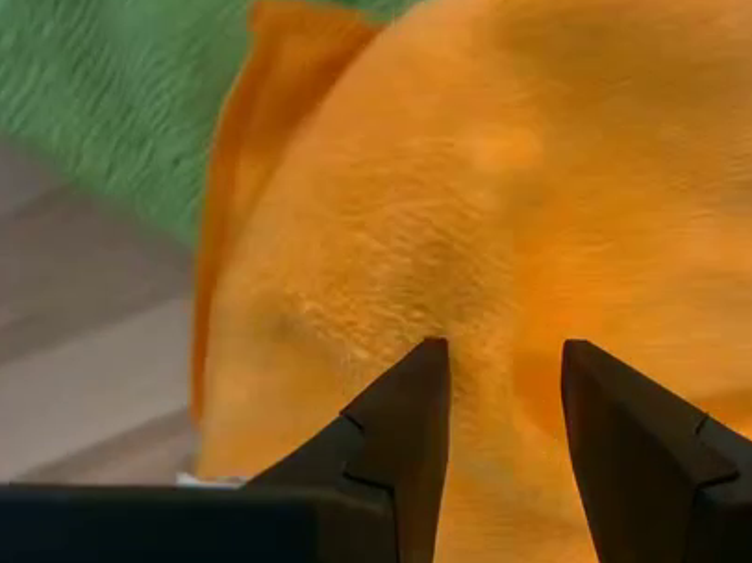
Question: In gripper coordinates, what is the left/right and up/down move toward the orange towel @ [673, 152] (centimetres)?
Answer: You'd move 2.9 cm right and 3.8 cm up.

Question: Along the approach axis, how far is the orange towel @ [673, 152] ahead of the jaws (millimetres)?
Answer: 14 mm more.

